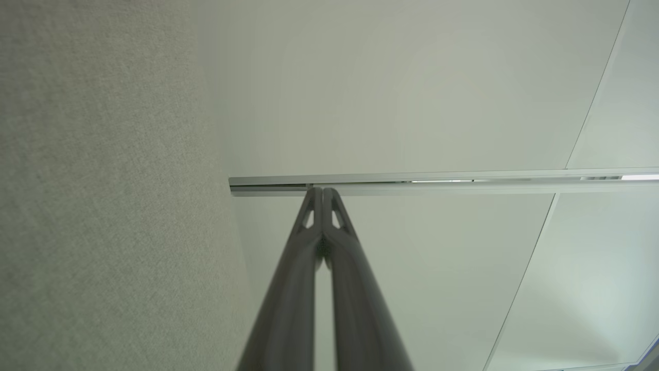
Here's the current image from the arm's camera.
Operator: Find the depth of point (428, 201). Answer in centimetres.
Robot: 76.3
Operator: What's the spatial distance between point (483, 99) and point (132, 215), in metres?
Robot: 0.727
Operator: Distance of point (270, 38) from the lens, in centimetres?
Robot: 59.3
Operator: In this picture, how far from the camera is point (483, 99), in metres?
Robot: 0.627
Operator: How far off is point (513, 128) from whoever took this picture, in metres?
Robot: 0.651
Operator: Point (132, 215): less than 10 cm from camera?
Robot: no
